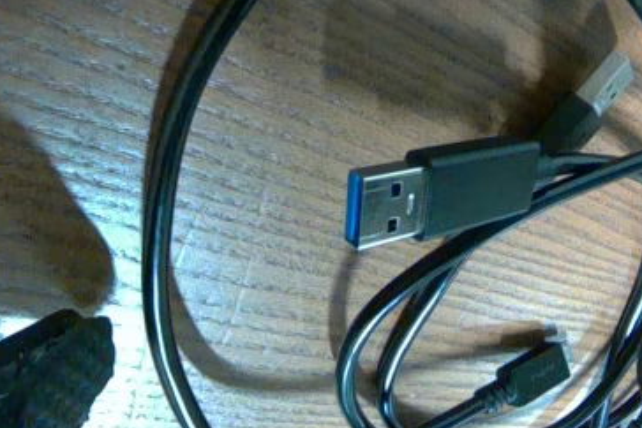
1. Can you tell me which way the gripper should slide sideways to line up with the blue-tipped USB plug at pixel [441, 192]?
right
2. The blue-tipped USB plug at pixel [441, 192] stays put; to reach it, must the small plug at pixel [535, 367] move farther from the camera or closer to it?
closer
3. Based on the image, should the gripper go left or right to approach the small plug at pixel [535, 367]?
right
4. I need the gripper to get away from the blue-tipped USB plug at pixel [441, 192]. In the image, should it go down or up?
down
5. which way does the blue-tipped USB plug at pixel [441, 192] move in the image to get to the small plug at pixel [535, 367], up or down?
down
